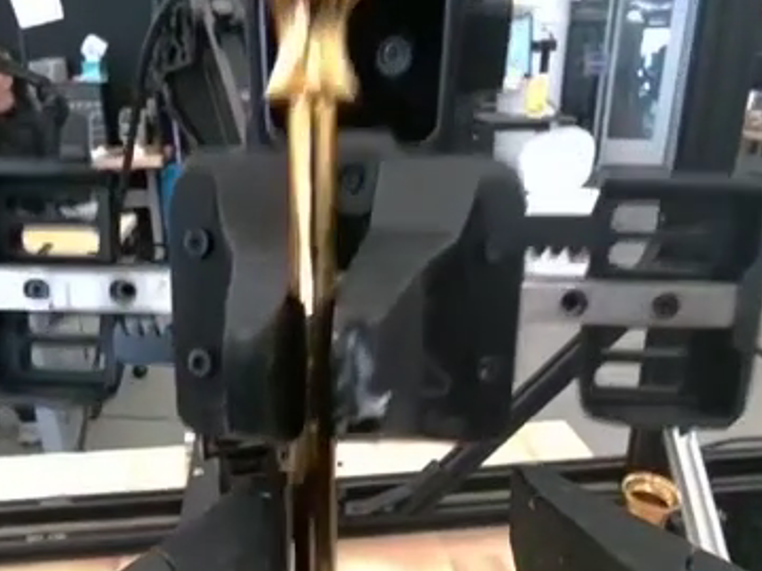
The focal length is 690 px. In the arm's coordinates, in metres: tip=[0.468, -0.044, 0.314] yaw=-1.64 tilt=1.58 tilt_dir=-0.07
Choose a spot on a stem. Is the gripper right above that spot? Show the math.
Stem: at (304, 310)
Where the gripper would land: (406, 499)
Error right in the picture: about -0.015 m
Error up in the picture: about 0.006 m
Picture right, in the arm's axes = (cos(yaw), sin(yaw)) = (cos(-1.64), sin(-1.64)) = (-0.069, -0.998)
Picture up, in the arm's axes = (-sin(yaw), cos(yaw)) = (0.998, -0.069)
Move = error right * picture right + error up * picture up = -0.015 * (-0.069, -0.998) + 0.006 * (0.998, -0.069) = (0.007, 0.015) m
Goal = tip + move = (0.468, -0.044) + (0.007, 0.015) = (0.475, -0.029) m
Distance to move = sqrt(0.007^2 + 0.015^2) = 0.017 m
Lined up (within 0.02 m)? 0.017 < 0.02, so yes
